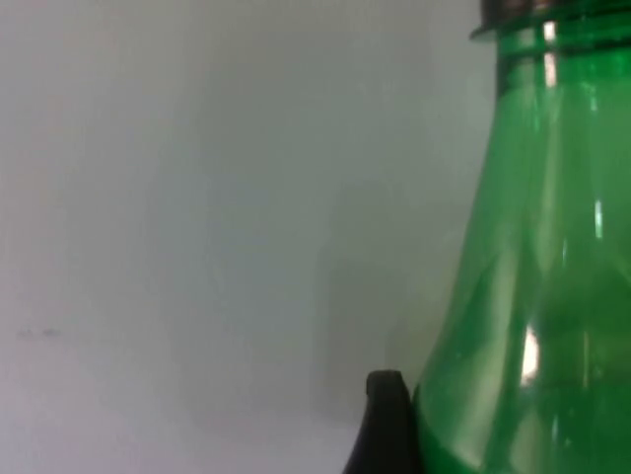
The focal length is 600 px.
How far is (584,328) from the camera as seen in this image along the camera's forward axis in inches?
4.76

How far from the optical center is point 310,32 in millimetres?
113

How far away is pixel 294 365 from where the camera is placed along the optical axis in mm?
126

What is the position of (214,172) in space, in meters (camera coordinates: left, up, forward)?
(0.020, 0.015, 0.117)

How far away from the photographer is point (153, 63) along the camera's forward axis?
0.369 feet

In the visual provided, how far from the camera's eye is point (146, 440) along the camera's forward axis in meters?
0.127

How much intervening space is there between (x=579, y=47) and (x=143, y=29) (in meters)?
0.081

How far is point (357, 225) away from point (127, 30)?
0.184 feet

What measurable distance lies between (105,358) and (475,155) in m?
0.085

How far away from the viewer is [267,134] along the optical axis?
0.382 feet

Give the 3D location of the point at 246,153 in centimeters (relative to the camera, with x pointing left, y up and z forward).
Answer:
(1.4, 1.8, 11.7)

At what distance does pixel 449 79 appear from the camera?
11.6 cm

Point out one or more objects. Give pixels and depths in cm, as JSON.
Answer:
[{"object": "plain white desk", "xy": [177, 247], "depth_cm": 12.0}]

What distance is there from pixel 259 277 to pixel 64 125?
0.152ft

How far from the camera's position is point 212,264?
0.396 ft
